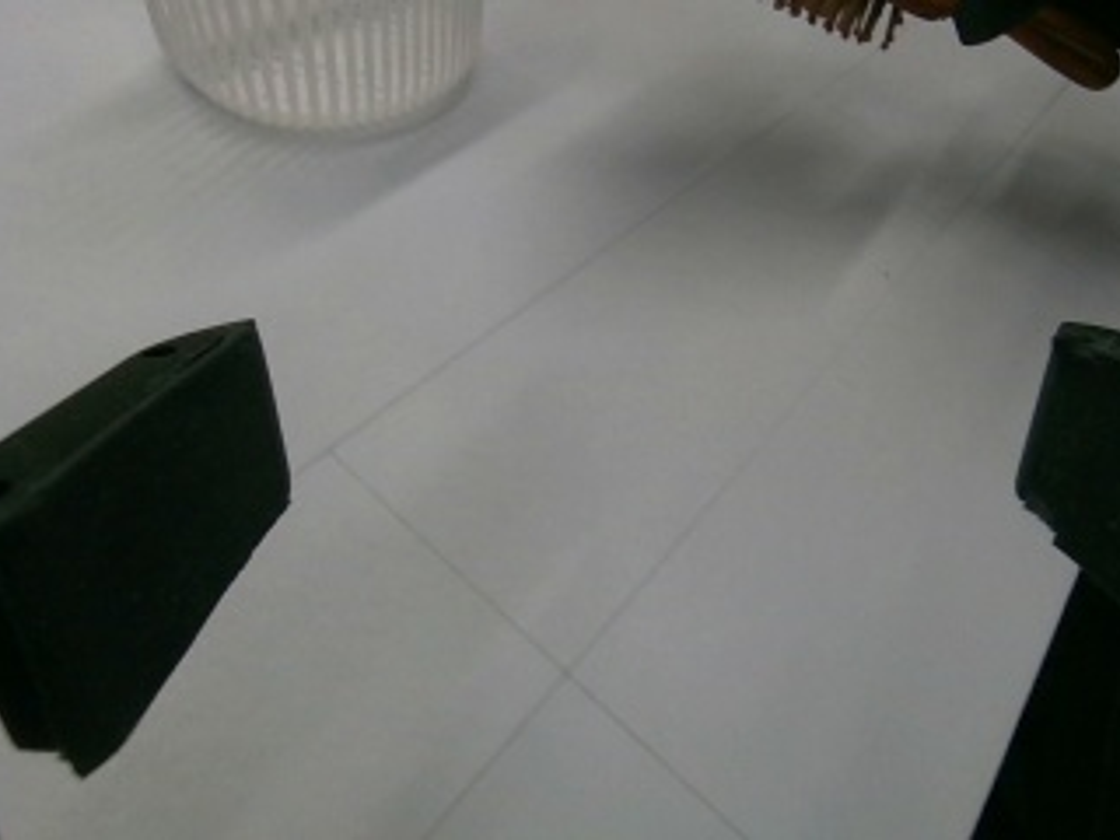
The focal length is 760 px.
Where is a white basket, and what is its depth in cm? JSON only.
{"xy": [358, 64], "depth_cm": 26.8}
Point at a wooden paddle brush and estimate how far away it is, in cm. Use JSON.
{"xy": [1055, 36], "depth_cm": 30.6}
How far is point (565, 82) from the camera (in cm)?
34.2
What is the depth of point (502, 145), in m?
0.309
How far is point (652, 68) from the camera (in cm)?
36.4
